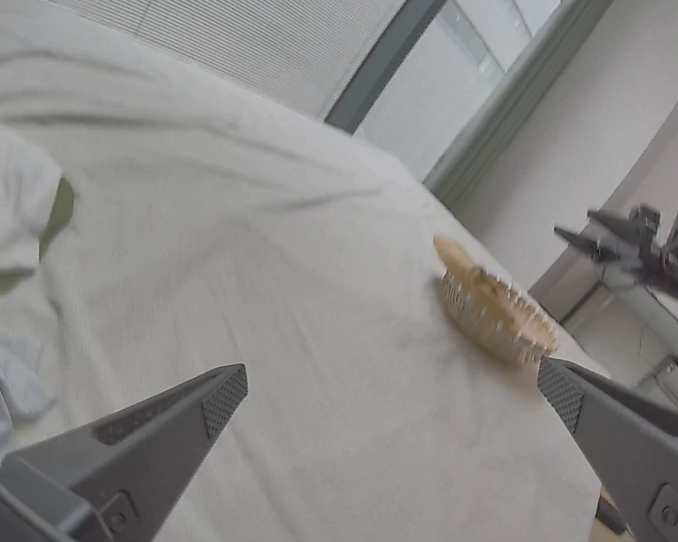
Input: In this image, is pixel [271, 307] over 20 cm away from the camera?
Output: yes
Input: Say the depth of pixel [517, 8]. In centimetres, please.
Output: 114.7 cm
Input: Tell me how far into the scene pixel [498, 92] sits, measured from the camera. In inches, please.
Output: 57.6 in
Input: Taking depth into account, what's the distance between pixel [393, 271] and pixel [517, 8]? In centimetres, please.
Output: 174.2 cm
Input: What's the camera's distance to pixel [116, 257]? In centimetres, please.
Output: 28.6 cm
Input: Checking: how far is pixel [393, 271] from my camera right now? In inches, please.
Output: 23.4 in
